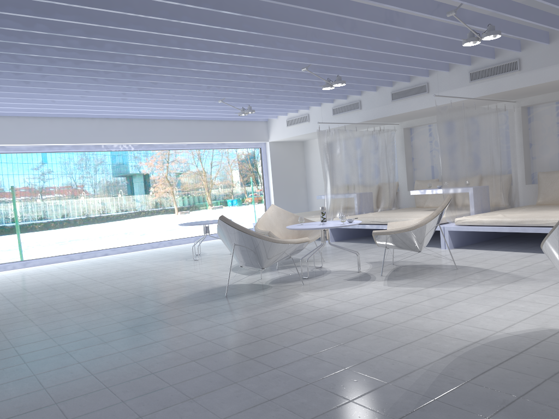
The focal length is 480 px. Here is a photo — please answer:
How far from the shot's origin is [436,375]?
235 cm

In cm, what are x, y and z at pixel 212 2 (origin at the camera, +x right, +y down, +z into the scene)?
(-55, -168, 392)

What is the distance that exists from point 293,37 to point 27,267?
592 cm

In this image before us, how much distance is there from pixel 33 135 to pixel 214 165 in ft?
15.5

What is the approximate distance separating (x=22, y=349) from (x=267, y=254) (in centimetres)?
210

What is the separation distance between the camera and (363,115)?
27.8 feet

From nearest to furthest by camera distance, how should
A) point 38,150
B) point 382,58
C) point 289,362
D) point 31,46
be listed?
point 289,362 < point 31,46 < point 382,58 < point 38,150

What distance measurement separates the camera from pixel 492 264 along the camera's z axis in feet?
16.4

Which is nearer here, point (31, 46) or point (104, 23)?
point (104, 23)

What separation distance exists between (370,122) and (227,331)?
621 centimetres

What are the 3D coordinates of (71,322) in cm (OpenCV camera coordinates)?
(-173, 94, 402)

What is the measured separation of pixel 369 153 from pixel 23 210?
6.69 meters

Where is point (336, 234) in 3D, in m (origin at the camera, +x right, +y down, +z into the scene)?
(0.94, 0.41, 8.02)

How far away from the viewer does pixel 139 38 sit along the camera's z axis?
463 cm

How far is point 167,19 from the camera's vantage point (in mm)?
4063

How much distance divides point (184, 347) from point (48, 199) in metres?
7.76

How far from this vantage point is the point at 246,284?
16.4 ft

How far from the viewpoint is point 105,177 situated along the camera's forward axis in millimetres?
10347

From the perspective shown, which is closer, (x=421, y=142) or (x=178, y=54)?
(x=178, y=54)

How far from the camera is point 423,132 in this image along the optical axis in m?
8.93

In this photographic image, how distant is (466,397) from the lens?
6.87 ft

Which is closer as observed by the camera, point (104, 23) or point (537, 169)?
point (104, 23)

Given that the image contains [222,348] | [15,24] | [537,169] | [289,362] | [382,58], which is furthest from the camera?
[537,169]
